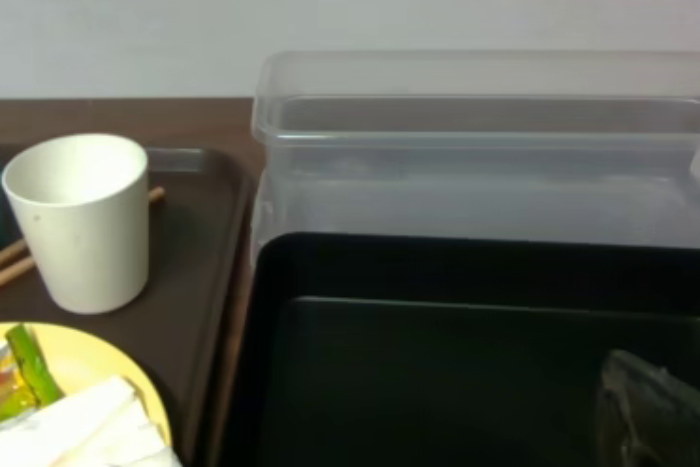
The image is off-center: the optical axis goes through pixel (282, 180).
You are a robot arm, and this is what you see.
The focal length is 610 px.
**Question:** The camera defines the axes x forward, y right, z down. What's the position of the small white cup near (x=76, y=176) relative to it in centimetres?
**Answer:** [35.7, -12.1, -0.2]

